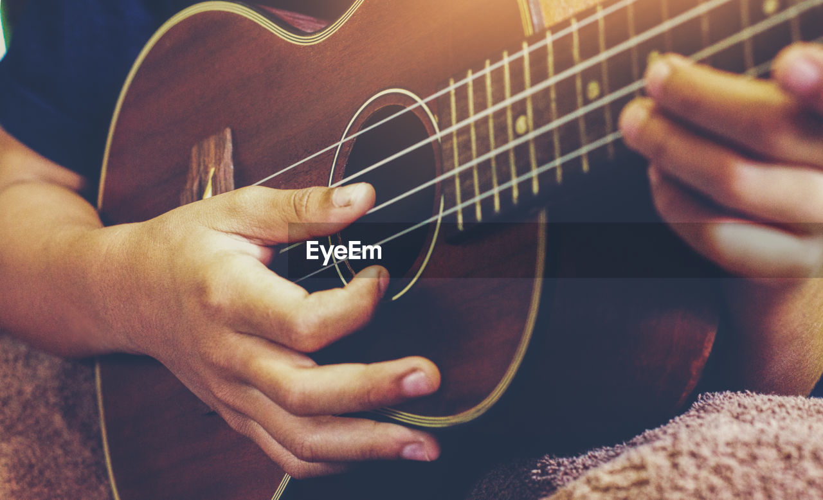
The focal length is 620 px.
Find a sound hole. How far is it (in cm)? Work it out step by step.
Pixel: (391, 189)
Edges: (393, 288), (394, 105)
Apparent size = sqrt((394 - 393)^2 + (288 - 105)^2) = 183 px
Actual size ≈ 5.7 cm
Distance = focal length * actual size / apparent size = 620 * 5.7 / 183 = 19.3 cm
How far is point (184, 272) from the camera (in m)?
0.209
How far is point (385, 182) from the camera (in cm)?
19.7
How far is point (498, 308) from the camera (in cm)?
16.7
